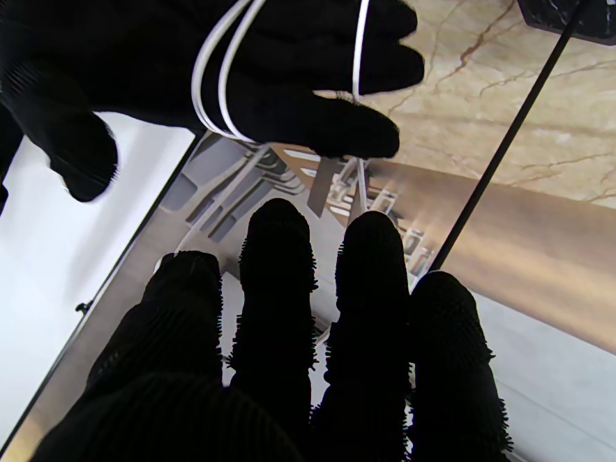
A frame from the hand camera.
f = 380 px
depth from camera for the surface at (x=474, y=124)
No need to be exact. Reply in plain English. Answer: The surface at (x=474, y=124) sits about 43 cm away.
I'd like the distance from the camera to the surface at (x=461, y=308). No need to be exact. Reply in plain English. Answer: 10 cm from the camera.
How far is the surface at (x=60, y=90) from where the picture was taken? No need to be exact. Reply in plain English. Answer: Estimated at 13 cm.
